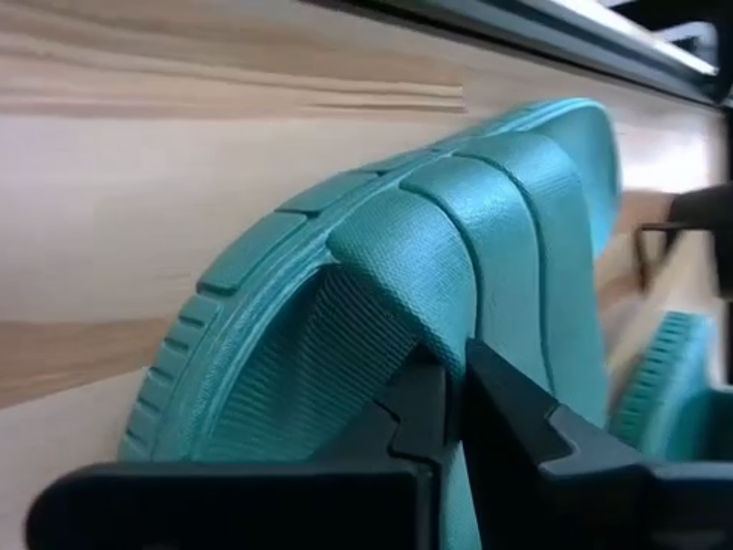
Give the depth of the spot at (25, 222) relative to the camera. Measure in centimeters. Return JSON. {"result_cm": 11.2}
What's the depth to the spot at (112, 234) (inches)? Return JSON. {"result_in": 4.8}
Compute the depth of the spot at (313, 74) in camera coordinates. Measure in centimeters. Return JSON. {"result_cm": 15.5}
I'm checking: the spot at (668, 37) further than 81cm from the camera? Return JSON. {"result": false}
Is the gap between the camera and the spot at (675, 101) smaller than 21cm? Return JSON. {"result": false}
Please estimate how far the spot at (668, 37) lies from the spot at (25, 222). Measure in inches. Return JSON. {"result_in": 18.6}
